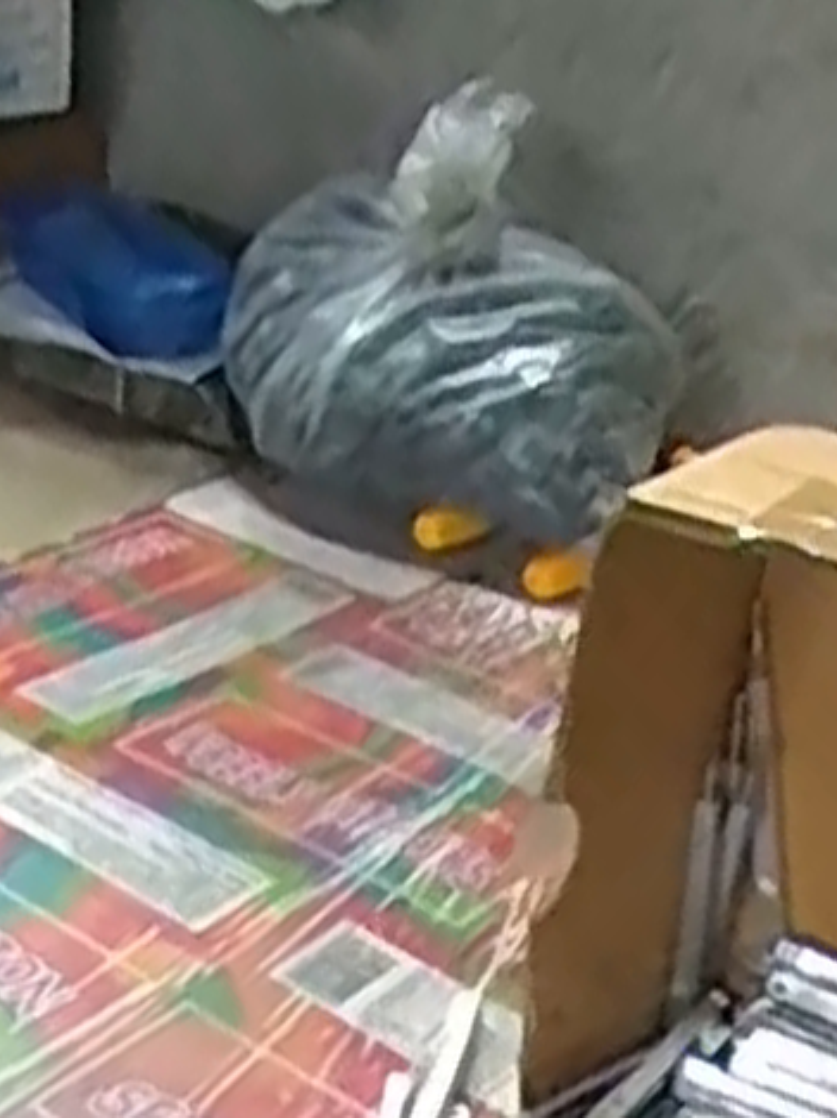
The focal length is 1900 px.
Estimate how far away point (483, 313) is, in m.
0.65
